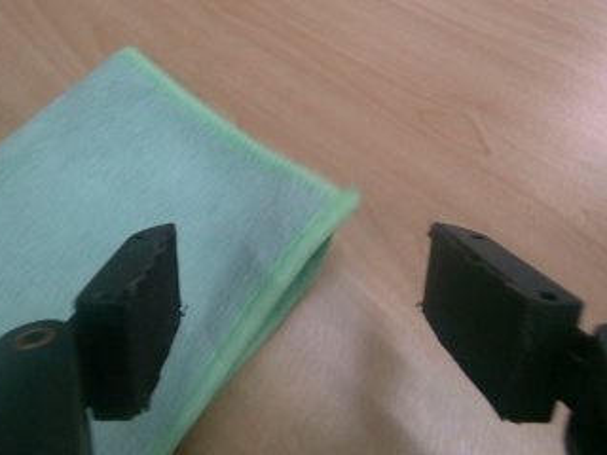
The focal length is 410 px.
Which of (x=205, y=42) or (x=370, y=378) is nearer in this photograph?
(x=370, y=378)

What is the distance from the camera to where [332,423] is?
4.78 inches

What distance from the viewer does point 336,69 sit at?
183 millimetres

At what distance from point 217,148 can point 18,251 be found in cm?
8.1

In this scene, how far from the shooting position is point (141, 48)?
18.2 centimetres

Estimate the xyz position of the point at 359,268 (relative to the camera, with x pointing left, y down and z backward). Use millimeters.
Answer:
(-19, 14, -143)

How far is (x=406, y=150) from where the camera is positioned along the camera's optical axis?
166 mm

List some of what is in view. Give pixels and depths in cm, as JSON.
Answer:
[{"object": "cloth", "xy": [54, 236], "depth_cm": 14.0}]

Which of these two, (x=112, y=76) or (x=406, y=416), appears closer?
(x=406, y=416)

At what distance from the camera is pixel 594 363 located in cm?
6.6

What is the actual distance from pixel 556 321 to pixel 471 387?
0.222ft

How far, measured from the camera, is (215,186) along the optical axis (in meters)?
0.15

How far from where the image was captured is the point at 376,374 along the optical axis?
0.421 ft

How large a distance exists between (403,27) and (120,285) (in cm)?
18.4

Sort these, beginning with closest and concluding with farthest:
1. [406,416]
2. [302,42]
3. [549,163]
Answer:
[406,416], [549,163], [302,42]

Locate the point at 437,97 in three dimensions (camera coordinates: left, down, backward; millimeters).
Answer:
(-56, -55, -179)

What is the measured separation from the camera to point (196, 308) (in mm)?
125
